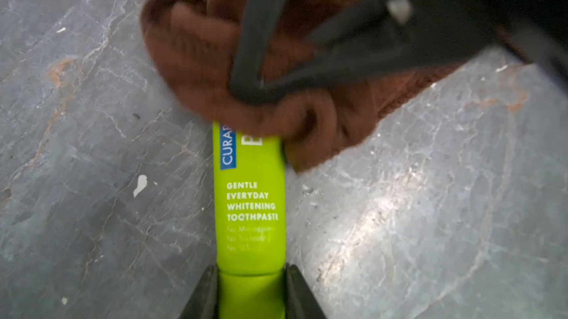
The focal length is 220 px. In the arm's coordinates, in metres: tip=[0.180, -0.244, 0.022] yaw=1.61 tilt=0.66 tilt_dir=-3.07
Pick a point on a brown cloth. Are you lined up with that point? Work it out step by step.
Brown cloth: pixel (196, 52)
Spot straight below the gripper: (251, 274)
Gap right in the image ≈ -0.022 m
Gap up in the image ≈ 0.085 m
Image right, in the arm's axes = (cos(yaw), sin(yaw)) = (cos(1.61), sin(1.61)) = (-0.039, 0.999)
Image up, in the arm's axes = (-sin(yaw), cos(yaw)) = (-0.999, -0.039)
Move = gap right · image right + gap up · image up = -0.022 · (-0.039, 0.999) + 0.085 · (-0.999, -0.039) = (-0.084, -0.025) m
New position = tip + move = (0.180, -0.244) + (-0.084, -0.025) = (0.096, -0.269) m
Length of the move = √((-0.084)² + (-0.025)²) = 0.088 m
Lined up (within 0.02 m)? 0.088 ≥ 0.02, so no
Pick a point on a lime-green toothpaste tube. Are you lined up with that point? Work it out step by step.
Lime-green toothpaste tube: pixel (249, 209)
Spot straight below the gripper: (251, 274)
Gap right in the image ≈ 0.000 m
Gap up in the image ≈ 0.026 m
Image right, in the arm's axes = (cos(yaw), sin(yaw)) = (cos(1.61), sin(1.61)) = (-0.039, 0.999)
Image up, in the arm's axes = (-sin(yaw), cos(yaw)) = (-0.999, -0.039)
Move = gap right · image right + gap up · image up = 0.000 · (-0.039, 0.999) + 0.026 · (-0.999, -0.039) = (-0.026, -0.001) m
New position = tip + move = (0.180, -0.244) + (-0.026, -0.001) = (0.154, -0.245) m
Length of the move = √((-0.026)² + (-0.001)²) = 0.026 m
Lined up (within 0.02 m)? 0.026 ≥ 0.02, so no
